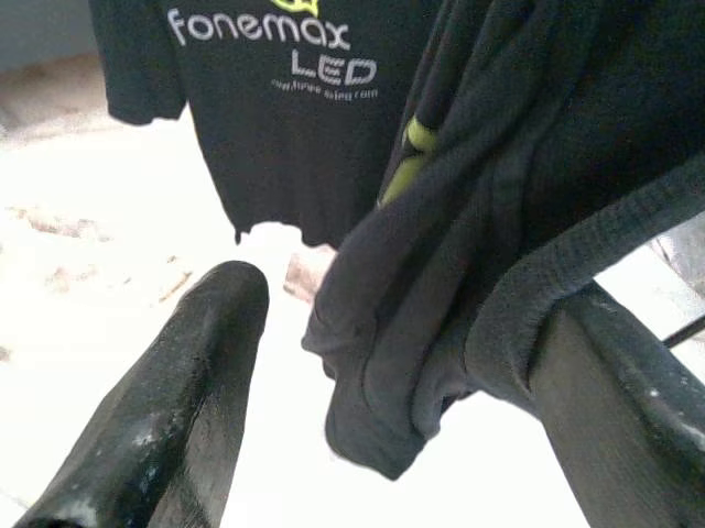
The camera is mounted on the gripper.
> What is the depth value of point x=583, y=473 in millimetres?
74 mm
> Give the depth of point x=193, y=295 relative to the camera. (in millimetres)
81 mm
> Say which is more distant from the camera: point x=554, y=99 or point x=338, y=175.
point x=338, y=175
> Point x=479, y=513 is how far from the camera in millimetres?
759 mm
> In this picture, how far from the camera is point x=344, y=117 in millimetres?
524 mm
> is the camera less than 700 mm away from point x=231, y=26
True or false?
true
